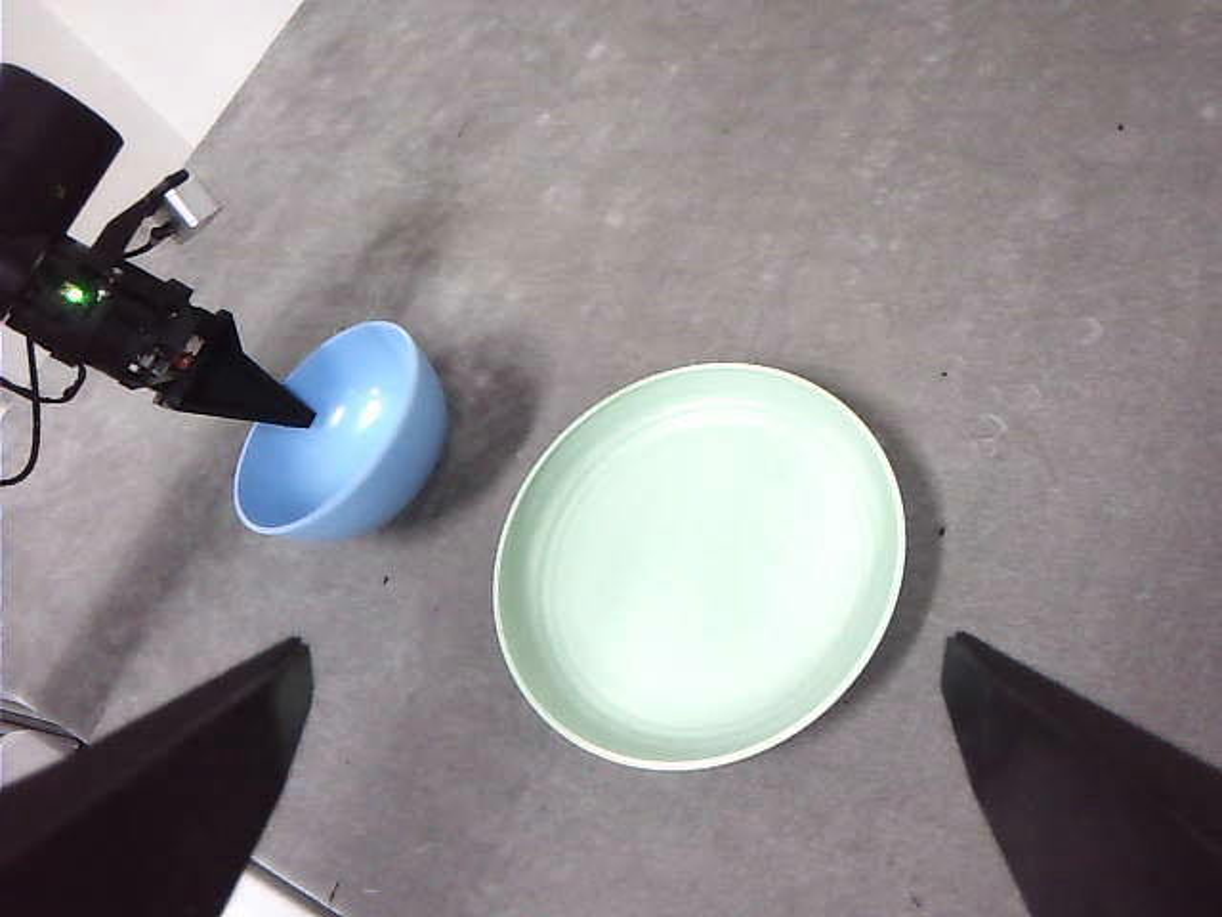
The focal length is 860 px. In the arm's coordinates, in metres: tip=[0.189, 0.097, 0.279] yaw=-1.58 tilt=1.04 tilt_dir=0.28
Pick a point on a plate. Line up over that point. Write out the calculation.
Plate: at (701, 562)
Spot straight below the gripper: (926, 901)
Gap right in the picture ≈ -0.073 m
Gap up in the picture ≈ 0.144 m
Picture right, in the arm's axes = (cos(yaw), sin(yaw)) = (cos(-1.58), sin(-1.58)) = (-0.009, -1.000)
Picture up, in the arm's axes = (-sin(yaw), cos(yaw)) = (1.000, -0.009)
Move = gap right * picture right + gap up * picture up = -0.073 * (-0.009, -1.000) + 0.144 * (1.000, -0.009) = (0.145, 0.072) m
Target = tip + move = (0.189, 0.097) + (0.145, 0.072) = (0.334, 0.169) m
Length of the move = sqrt(0.145^2 + 0.072^2) = 0.162 m
Lined up before moving (within 0.02 m)? 0.162 >= 0.02, so no
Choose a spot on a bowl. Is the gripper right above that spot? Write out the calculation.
Bowl: at (354, 440)
Spot straight below the gripper: (926, 901)
Gap right in the picture ≈ -0.284 m
Gap up in the picture ≈ 0.257 m
Picture right, in the arm's axes = (cos(yaw), sin(yaw)) = (cos(-1.58), sin(-1.58)) = (-0.009, -1.000)
Picture up, in the arm's axes = (-sin(yaw), cos(yaw)) = (1.000, -0.009)
Move = gap right * picture right + gap up * picture up = -0.284 * (-0.009, -1.000) + 0.257 * (1.000, -0.009) = (0.260, 0.282) m
Target = tip + move = (0.189, 0.097) + (0.260, 0.282) = (0.449, 0.379) m
Length of the move = sqrt(0.260^2 + 0.282^2) = 0.384 m
Lined up (within 0.02 m)? 0.384 >= 0.02, so no
